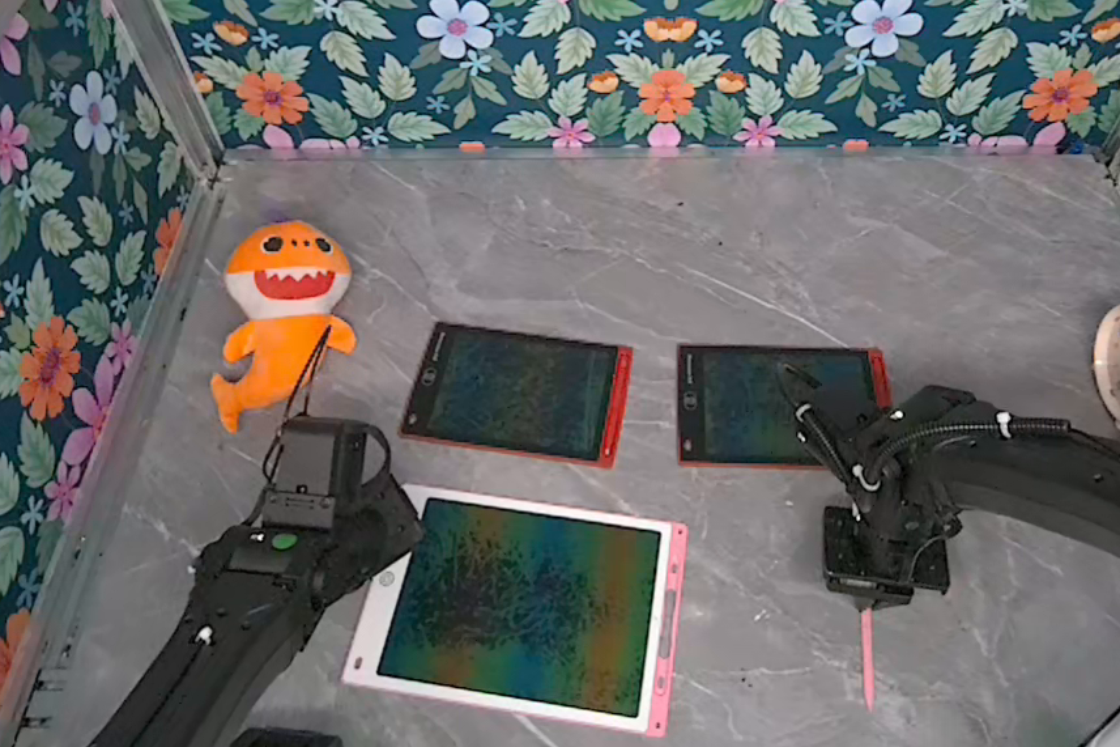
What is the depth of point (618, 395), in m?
1.008
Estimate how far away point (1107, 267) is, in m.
1.118
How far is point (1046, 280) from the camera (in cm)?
110.8
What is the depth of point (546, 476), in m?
0.954
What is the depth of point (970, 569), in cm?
89.2
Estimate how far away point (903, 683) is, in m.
0.831
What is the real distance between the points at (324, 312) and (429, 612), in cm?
33.5
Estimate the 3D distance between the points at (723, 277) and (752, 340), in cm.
9.0
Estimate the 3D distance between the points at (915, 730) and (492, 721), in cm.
35.8
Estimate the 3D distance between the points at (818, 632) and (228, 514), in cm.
57.0
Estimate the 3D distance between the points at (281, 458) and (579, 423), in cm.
37.1
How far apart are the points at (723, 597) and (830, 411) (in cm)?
24.0
